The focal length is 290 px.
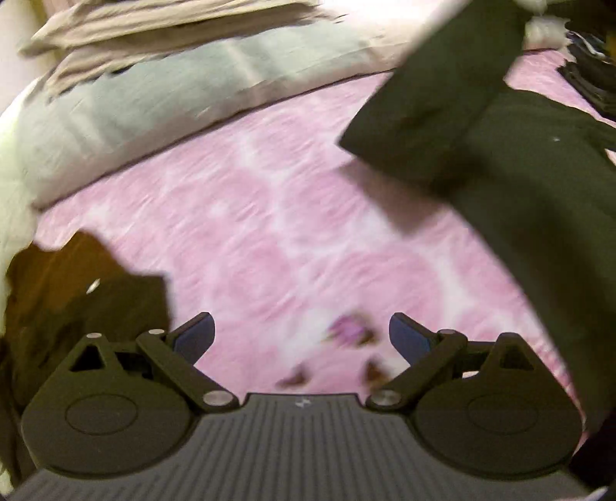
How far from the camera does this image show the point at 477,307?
0.249m

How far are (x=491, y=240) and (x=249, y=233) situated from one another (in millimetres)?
277

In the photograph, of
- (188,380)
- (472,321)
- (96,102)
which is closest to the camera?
(188,380)

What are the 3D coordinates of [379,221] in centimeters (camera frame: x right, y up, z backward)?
(7.9, 3.3, -31.5)

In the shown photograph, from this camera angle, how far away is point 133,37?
1.267 ft

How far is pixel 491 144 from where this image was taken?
0.359m

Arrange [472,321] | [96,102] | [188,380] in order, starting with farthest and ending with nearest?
[96,102] > [472,321] > [188,380]

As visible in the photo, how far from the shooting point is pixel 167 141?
17.55 inches

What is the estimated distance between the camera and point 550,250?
0.856 feet

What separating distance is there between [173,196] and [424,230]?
33.4 cm

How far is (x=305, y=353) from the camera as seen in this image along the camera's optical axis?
0.831ft

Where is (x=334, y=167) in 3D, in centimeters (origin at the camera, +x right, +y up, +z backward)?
(3.5, 11.0, -36.9)

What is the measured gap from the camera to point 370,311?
265mm

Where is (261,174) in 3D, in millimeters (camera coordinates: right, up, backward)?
(-61, 104, -382)

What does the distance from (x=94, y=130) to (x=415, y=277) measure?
0.540 m

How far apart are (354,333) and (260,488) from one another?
228 millimetres

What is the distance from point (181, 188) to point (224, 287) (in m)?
0.184

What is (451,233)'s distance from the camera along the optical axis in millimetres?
294

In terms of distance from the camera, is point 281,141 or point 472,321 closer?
point 472,321

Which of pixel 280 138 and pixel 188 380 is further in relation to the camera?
pixel 280 138

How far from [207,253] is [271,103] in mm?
313

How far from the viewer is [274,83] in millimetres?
464

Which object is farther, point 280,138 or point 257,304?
point 280,138
